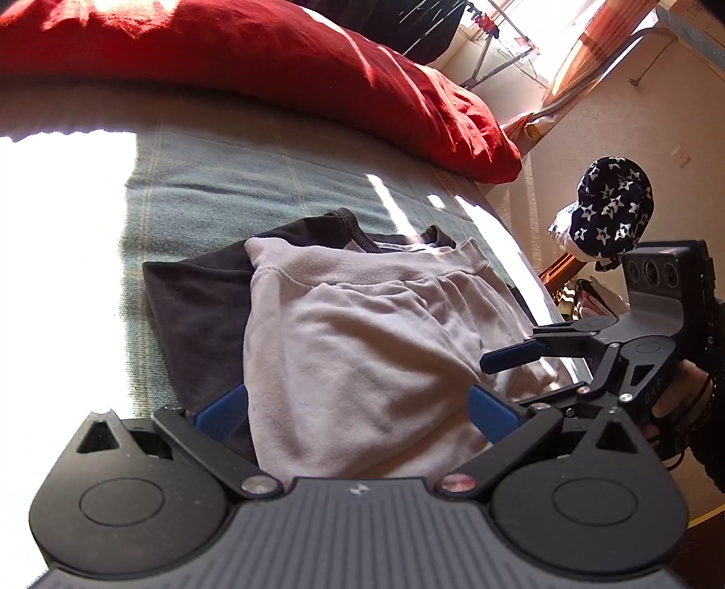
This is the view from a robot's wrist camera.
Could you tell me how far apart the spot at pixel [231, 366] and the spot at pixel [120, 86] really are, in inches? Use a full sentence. distance from the spot at pixel [231, 366] to the spot at pixel [120, 86] is roughly 16 inches
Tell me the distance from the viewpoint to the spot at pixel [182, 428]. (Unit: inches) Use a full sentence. The spot at pixel [182, 428] lies at roughly 3 inches from the camera.
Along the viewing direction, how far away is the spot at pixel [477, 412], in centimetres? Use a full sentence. Relative to the camera, the spot at pixel [477, 412] sits at a depth of 13 centimetres.
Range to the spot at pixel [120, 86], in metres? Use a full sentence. From the viewpoint of this photo, the spot at pixel [120, 86] is 0.28 metres away.
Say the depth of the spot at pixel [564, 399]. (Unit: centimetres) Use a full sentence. Seen from the camera, the spot at pixel [564, 399] lies at a depth of 15 centimetres.
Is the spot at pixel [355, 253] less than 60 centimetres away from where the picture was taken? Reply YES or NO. YES
